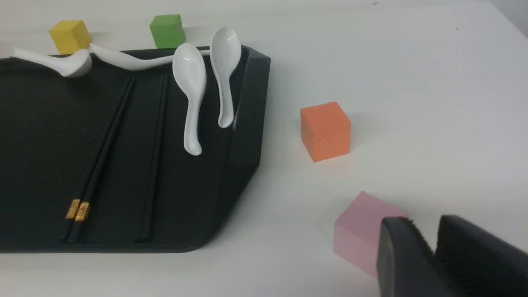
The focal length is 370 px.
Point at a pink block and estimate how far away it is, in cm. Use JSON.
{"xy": [359, 231], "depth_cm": 22.9}
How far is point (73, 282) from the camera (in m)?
0.25
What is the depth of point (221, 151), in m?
0.33
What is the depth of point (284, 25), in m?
0.52
